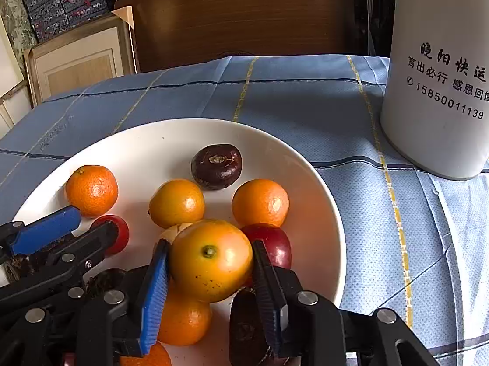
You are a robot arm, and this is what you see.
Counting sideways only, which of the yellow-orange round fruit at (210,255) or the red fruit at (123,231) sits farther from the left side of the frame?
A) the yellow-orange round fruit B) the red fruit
A)
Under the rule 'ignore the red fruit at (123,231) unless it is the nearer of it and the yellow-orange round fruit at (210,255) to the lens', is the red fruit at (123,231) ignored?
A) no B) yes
B)
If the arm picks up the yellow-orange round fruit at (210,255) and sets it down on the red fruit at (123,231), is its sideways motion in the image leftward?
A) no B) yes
B)
